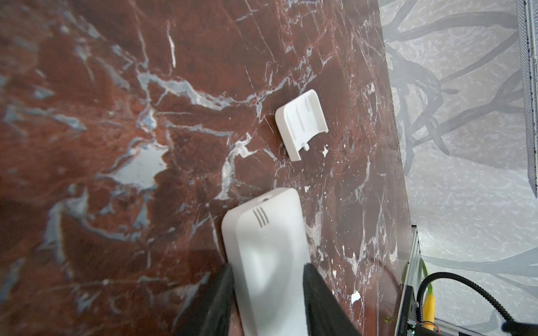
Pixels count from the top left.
For the white remote @ x=265, y=227 to reach the cover @ x=301, y=128, which depth direction relative to the camera is needed: farther or closer?
A. farther
B. closer
A.
To line the gripper up with the cover @ x=301, y=128 along the image's horizontal axis, should it move left or right?
A. right
B. left
A.
Image question: is the white remote @ x=265, y=227 up or down from the cover @ x=301, y=128?
A. down
B. up
A.
